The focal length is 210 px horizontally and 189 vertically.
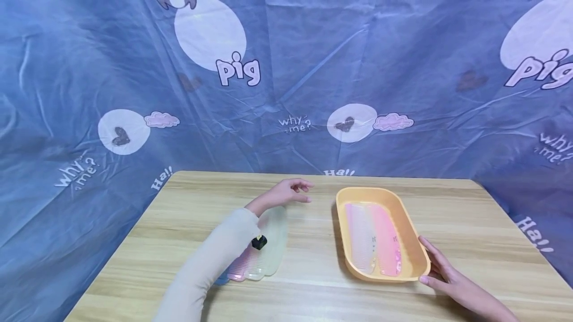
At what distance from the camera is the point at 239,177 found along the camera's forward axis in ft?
2.375

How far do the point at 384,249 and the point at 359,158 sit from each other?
280 millimetres

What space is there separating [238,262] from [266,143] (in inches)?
13.87

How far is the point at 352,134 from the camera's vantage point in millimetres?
569

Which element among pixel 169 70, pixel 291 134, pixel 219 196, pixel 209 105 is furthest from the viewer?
pixel 219 196

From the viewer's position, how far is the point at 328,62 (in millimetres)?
437

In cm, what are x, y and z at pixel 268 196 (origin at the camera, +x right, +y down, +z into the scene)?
(-3.2, 8.9, 47.3)

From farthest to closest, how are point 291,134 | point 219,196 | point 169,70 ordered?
point 219,196 > point 291,134 > point 169,70

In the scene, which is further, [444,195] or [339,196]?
[444,195]

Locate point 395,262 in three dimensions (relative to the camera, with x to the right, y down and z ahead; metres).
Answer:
(0.251, 0.248, 0.459)

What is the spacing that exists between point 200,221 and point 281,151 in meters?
0.323

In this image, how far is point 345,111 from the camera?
0.515m

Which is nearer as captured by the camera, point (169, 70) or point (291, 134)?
point (169, 70)

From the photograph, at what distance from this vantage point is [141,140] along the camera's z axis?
57.6 cm

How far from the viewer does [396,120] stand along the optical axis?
530 millimetres

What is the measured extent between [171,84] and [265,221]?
44.1 cm

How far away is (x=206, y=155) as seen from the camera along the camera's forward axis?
0.674 m

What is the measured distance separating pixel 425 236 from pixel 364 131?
1.063ft

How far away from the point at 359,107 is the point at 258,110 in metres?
0.252

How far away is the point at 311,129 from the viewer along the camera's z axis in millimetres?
568

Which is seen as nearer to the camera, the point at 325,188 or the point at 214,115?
the point at 214,115

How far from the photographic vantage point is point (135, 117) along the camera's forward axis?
541mm

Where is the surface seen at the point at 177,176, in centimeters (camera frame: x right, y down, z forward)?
(-36.4, 5.8, 72.1)
